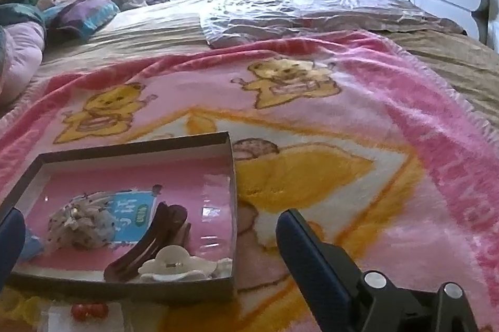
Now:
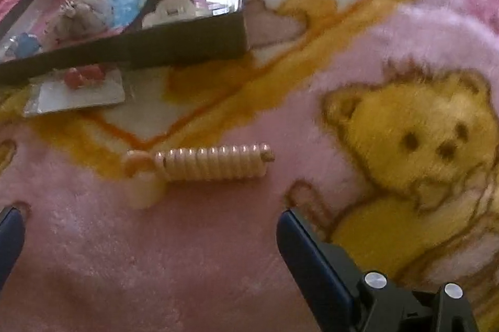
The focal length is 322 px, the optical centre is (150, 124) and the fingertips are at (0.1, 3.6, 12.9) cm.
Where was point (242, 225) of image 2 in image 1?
out of view
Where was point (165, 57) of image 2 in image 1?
[161, 300]
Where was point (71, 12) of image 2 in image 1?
[74, 225]
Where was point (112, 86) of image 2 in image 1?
[114, 324]
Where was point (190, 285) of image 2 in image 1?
out of view
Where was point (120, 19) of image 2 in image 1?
[120, 232]
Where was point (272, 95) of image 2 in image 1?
out of view
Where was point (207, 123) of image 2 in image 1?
out of view
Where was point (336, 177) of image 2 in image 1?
out of view
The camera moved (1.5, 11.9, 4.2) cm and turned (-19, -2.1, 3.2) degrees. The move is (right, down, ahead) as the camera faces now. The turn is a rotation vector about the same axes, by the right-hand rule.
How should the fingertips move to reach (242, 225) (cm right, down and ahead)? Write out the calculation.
In image 1: out of view, so can't triangulate
Depth ≈ 14.9 cm
Right of the camera ≈ 4.5 cm
Down from the camera ≈ 5.0 cm
Offset = (right, down, depth) - fingertips = (4.5, 5.0, 14.9) - (0.1, 3.6, 12.9) = (4.4, 1.4, 2.0) cm
Between the fingers? no
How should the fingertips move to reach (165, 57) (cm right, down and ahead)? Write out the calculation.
In image 1: (161, 300)
Lens distortion: too large to triangulate
Depth ≈ 25.5 cm
Right of the camera = (x - centre x) · depth / focal length = (165 - 150) · 25.5 / 322 = 1.2 cm
Down from the camera = (y - centre y) · depth / focal length = (57 - 124) · 25.5 / 322 = -5.3 cm
Offset = (right, down, depth) - fingertips = (1.2, -5.3, 25.5) - (0.1, 3.6, 12.9) = (1.1, -8.9, 12.6) cm
Between the fingers? no
